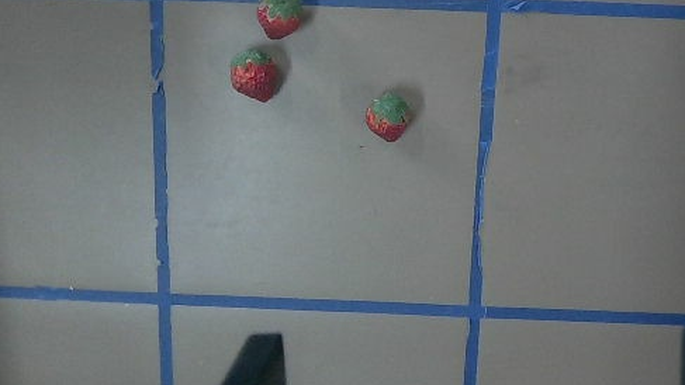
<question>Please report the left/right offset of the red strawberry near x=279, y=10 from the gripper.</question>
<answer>About 11.8 centimetres to the left, I think.</answer>
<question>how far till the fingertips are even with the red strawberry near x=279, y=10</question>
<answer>Close to 29.4 centimetres.</answer>
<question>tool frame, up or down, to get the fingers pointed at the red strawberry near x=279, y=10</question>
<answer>Move up.</answer>
